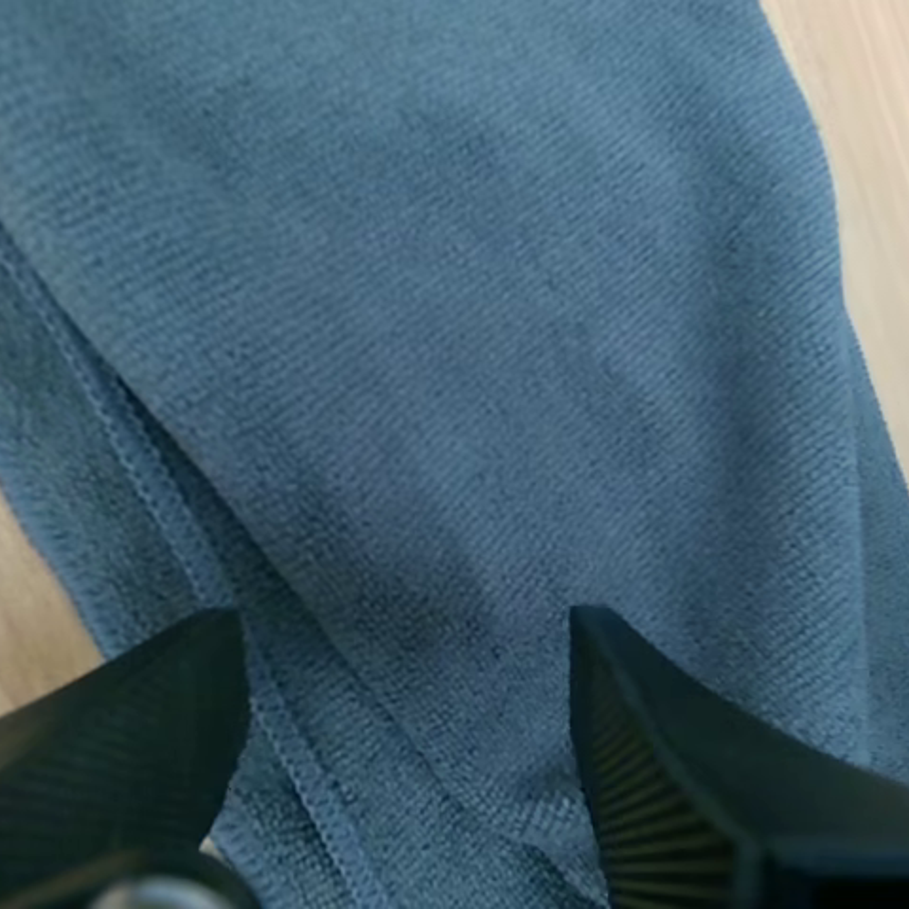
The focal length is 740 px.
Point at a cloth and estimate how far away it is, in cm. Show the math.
Pixel: (436, 341)
Opposite edges: (23, 525), (839, 274)
Apparent size = sqrt((839 - 23)^2 + (525 - 274)^2) = 854 px
Physical size ≈ 17.5 cm
Distance = focal length * physical size / apparent size = 740 * 17.5 / 854 = 15.2 cm
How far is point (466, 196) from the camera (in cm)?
15.0
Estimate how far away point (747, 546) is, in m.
0.16
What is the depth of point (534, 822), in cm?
14.5
